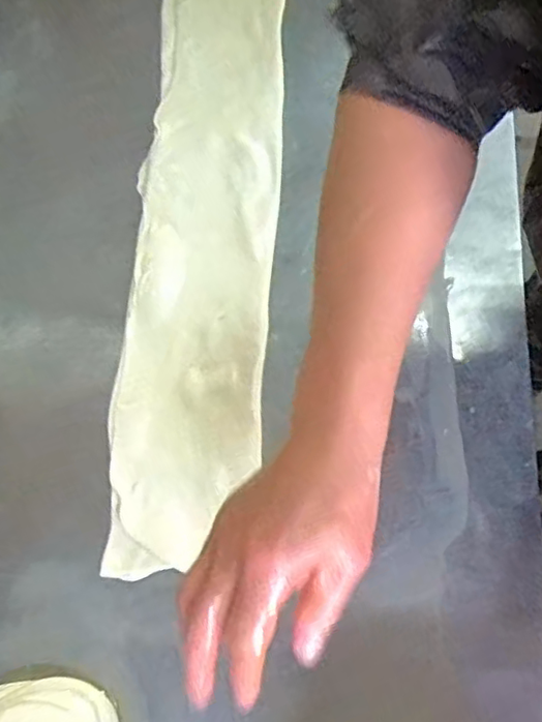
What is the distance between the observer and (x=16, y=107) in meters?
0.921

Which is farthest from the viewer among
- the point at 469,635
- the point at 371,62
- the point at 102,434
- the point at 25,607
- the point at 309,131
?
the point at 309,131

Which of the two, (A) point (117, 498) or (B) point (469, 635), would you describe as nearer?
(B) point (469, 635)

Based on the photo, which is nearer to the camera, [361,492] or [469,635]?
[361,492]

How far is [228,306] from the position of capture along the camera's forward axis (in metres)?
0.668

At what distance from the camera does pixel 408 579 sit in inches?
21.18

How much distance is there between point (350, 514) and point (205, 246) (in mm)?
426

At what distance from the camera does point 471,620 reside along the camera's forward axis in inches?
20.86

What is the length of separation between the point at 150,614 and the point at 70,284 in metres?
0.362

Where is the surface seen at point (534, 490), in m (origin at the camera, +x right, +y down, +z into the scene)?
(0.247, 0.123, 0.559)

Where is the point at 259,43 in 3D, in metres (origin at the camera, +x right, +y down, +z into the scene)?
(-0.006, -0.392, 0.834)

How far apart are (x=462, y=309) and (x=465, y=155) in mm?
299

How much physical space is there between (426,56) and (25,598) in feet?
1.784

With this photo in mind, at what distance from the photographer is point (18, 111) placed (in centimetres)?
92.1

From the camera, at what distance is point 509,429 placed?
585 millimetres

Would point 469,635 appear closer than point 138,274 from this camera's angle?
Yes

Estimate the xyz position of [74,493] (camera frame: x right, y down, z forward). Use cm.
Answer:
(-18.1, 13.1, 63.6)

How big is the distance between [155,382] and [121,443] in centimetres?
6.7

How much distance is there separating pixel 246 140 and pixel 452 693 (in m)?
0.608

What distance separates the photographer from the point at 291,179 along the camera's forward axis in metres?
0.729

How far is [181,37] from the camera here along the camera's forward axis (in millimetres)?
796

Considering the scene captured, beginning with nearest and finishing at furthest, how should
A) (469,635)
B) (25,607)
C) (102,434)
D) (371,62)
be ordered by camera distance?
(371,62) → (469,635) → (25,607) → (102,434)

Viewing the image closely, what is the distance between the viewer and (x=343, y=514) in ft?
1.131
